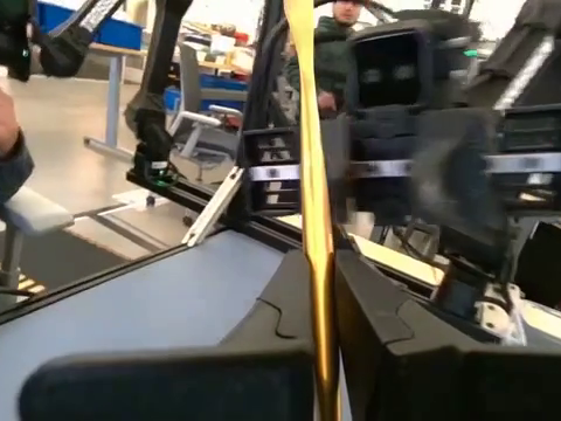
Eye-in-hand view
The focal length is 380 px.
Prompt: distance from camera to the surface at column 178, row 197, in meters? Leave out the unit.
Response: 0.740

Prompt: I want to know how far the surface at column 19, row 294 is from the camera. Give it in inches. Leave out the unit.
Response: 15.5

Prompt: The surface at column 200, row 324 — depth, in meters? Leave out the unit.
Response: 0.421

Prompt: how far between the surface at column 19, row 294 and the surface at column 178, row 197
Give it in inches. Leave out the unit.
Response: 14.7

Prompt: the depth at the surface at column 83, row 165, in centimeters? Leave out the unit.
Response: 287.6

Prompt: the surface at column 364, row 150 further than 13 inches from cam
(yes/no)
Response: No

